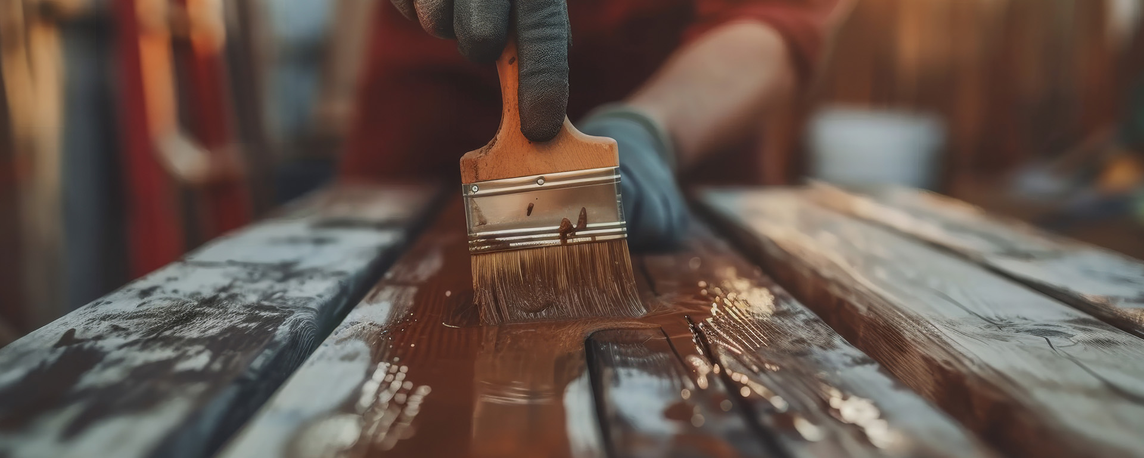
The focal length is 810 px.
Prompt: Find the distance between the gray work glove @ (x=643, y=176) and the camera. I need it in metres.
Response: Looks like 0.499 m.

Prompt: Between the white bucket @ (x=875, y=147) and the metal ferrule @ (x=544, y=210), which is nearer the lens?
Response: The closer one is the metal ferrule.

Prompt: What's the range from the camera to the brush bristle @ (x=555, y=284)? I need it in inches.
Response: The camera is 15.8 in from the brush bristle @ (x=555, y=284).

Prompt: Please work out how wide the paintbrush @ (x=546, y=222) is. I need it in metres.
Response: My estimate is 0.076 m.

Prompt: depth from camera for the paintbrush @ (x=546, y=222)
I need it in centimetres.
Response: Depth: 40.5 cm.

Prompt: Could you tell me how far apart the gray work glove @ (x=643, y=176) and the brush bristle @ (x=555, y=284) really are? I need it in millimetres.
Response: The distance is about 125 mm.

